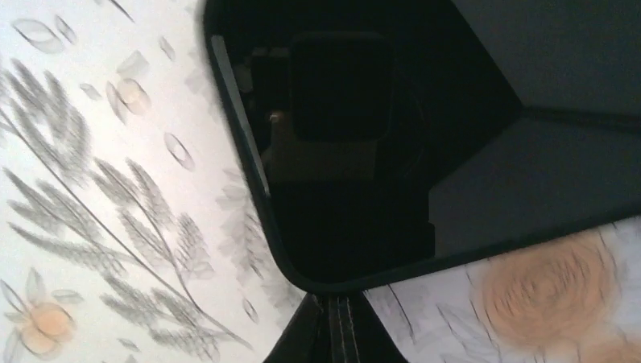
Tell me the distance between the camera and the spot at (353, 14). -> about 3 in
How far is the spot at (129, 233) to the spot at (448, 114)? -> about 3 in
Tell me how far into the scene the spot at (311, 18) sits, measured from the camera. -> about 3 in
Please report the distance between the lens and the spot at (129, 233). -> about 4 in
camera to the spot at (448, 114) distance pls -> about 3 in
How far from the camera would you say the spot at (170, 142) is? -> about 3 in
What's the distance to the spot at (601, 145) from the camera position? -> about 3 in
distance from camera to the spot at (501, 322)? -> about 4 in
